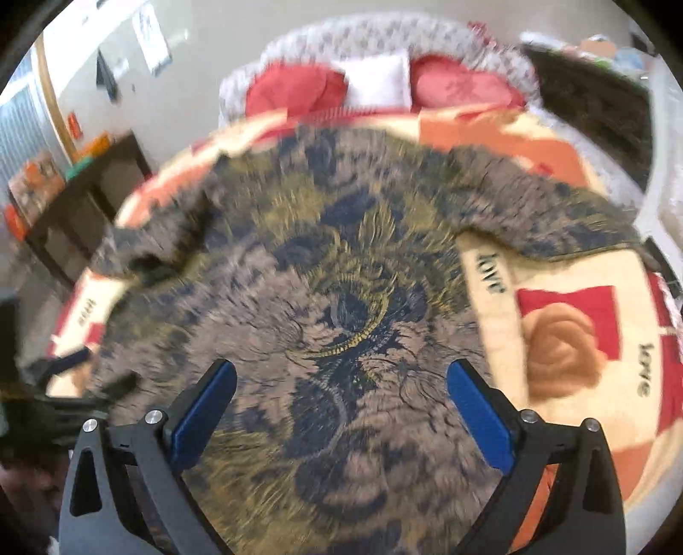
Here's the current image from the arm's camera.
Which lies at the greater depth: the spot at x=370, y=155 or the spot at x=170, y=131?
the spot at x=170, y=131

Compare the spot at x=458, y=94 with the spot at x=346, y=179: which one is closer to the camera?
the spot at x=346, y=179

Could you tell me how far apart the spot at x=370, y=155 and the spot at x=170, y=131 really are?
roughly 1.704 metres

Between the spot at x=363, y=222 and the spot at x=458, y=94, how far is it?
roughly 0.757 metres

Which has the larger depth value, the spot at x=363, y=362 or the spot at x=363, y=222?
the spot at x=363, y=222

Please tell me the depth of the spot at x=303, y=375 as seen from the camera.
roughly 0.181 metres

